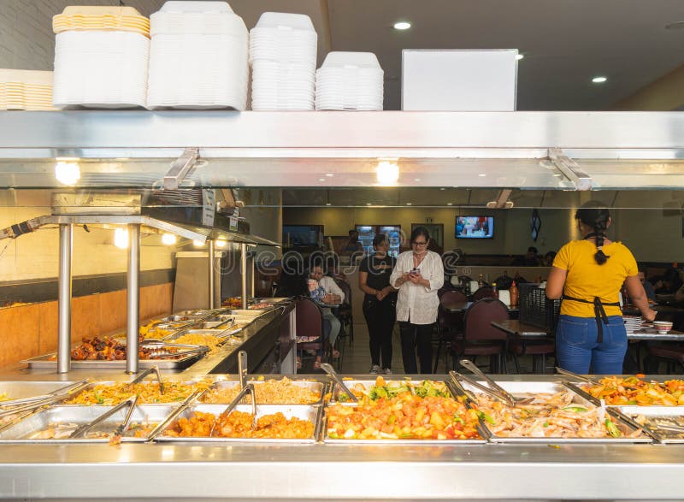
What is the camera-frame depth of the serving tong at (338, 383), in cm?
220.5
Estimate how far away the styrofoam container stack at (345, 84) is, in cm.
175.4
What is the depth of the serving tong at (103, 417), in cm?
166.9
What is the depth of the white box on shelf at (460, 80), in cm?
177.1
